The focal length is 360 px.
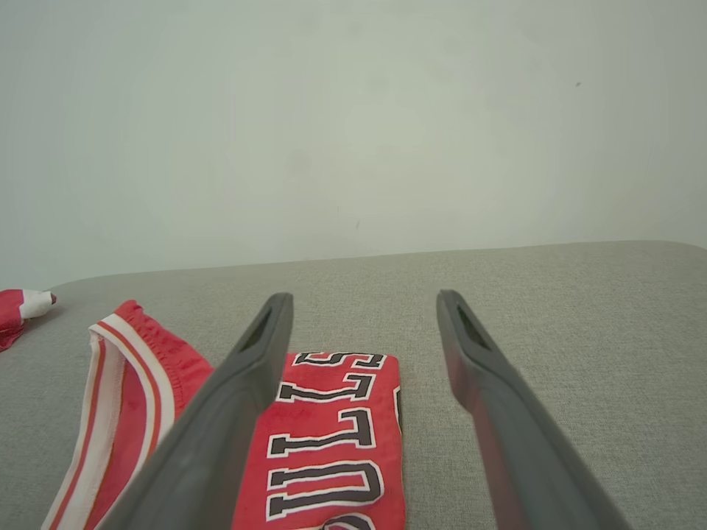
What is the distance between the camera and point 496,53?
53.4cm

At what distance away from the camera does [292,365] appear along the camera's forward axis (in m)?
0.253

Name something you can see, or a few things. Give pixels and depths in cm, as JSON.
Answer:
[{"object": "jersey", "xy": [330, 422], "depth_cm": 22.1}]

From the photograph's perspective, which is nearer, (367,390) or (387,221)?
(367,390)

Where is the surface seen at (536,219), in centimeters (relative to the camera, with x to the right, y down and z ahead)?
(32.4, -8.0, 62.0)

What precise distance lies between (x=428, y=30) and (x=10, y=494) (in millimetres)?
690

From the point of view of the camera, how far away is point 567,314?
314mm

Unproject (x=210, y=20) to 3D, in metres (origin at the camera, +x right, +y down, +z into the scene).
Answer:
(-0.234, -0.400, 0.594)

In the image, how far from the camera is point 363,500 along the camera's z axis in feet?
0.590

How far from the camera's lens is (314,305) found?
1.277 feet

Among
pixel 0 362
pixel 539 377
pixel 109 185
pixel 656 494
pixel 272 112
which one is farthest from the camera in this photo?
pixel 109 185

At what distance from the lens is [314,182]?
668 mm

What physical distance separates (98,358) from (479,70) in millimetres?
598

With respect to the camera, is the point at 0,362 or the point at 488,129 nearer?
the point at 0,362

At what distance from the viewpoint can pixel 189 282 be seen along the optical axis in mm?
513

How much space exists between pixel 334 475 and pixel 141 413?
0.459 feet

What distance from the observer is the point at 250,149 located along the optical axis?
665 millimetres

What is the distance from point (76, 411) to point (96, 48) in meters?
0.654
